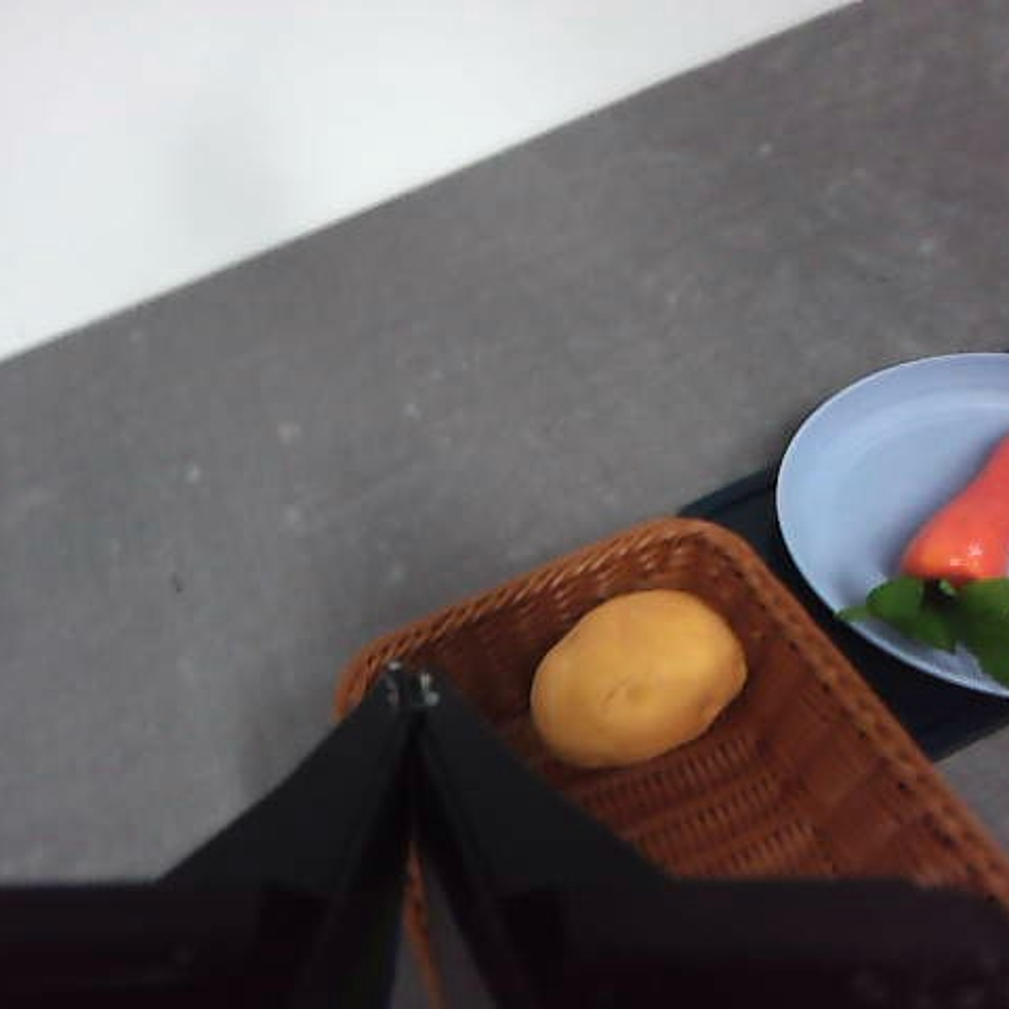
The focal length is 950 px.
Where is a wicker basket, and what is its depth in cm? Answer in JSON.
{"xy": [804, 783], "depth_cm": 39.2}
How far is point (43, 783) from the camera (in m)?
0.494
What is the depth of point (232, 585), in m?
0.549
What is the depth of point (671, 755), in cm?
41.9
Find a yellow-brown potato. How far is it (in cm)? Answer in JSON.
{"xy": [640, 677], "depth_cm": 38.3}
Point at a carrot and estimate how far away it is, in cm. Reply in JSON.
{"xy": [968, 541], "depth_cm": 41.8}
